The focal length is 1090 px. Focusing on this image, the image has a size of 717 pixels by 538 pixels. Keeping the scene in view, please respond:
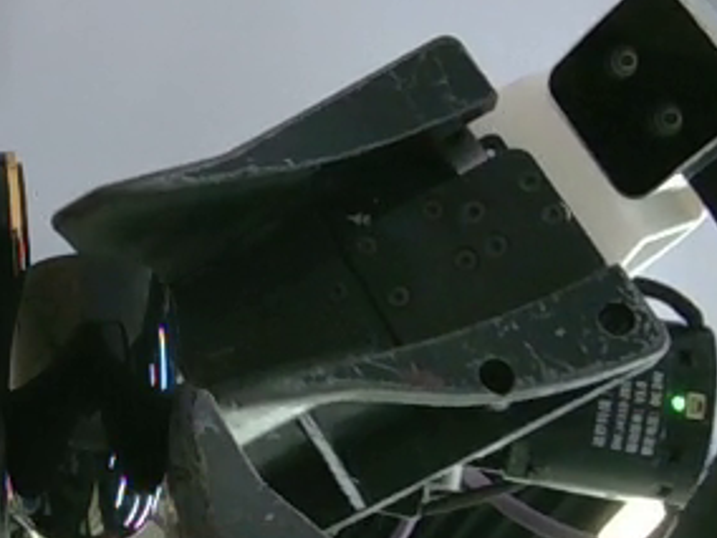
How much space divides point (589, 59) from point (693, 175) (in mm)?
37

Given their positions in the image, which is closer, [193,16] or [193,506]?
[193,506]

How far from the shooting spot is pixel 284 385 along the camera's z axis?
21.0cm

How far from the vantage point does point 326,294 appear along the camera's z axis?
0.257m

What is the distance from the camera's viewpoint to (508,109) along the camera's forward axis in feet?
0.962

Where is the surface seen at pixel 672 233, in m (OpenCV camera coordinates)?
(0.073, -0.009, 0.288)

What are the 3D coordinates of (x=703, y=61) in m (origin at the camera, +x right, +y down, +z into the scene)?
(0.076, -0.048, 0.275)

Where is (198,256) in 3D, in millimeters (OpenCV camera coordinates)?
(-37, -3, 247)

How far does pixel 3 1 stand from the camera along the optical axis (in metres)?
0.753

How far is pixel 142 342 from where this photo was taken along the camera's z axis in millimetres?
126

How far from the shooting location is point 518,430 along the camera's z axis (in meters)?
0.266

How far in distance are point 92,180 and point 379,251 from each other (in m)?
0.639

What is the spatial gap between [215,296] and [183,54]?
58.0cm

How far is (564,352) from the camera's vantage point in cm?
25.4

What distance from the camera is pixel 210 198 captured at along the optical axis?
0.231 meters

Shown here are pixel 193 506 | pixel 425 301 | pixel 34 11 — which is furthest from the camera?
pixel 34 11

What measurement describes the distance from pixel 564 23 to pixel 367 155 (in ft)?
1.982

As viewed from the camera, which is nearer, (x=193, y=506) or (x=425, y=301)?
(x=193, y=506)

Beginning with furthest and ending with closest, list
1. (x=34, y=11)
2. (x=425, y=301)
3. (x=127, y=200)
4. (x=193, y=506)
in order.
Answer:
(x=34, y=11) → (x=425, y=301) → (x=127, y=200) → (x=193, y=506)

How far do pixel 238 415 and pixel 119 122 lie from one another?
0.663 m

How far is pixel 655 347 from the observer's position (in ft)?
0.854

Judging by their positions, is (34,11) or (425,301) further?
(34,11)

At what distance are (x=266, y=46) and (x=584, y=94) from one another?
21.35 inches
